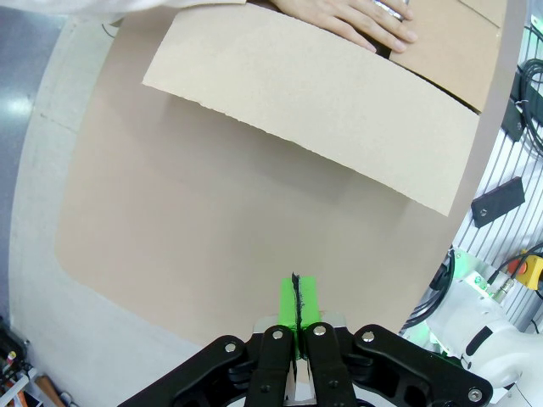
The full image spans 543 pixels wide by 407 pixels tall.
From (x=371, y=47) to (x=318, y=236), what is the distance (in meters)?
0.253

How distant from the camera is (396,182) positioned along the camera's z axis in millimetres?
284

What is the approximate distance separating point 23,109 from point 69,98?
0.397 metres

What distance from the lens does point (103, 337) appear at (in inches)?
58.89

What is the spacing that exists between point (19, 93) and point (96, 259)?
1629 mm

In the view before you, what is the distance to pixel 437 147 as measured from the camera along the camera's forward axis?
27.9 cm

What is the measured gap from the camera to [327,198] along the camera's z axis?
411mm

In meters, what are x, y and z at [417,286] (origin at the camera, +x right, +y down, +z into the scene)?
(0.229, 0.123, 0.429)

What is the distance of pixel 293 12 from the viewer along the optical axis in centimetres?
27.4

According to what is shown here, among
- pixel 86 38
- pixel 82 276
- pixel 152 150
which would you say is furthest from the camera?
pixel 86 38

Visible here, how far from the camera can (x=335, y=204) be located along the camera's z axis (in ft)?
1.351

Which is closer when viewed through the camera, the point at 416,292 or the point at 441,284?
the point at 416,292

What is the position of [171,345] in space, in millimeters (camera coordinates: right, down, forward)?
(-519, 738, 1465)

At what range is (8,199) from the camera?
140.5 cm

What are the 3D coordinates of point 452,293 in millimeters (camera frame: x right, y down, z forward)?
(372, 177, 532)

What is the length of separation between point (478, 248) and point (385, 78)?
49.3cm

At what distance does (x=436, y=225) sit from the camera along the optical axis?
40.9cm

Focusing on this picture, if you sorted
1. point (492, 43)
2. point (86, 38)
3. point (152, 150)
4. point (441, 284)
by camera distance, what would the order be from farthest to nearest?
point (86, 38) > point (441, 284) > point (152, 150) > point (492, 43)

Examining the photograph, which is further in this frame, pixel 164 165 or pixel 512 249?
pixel 512 249

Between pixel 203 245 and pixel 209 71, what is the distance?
247 mm

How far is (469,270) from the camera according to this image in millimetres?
553

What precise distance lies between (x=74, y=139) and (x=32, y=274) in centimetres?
92.1

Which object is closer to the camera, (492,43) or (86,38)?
(492,43)
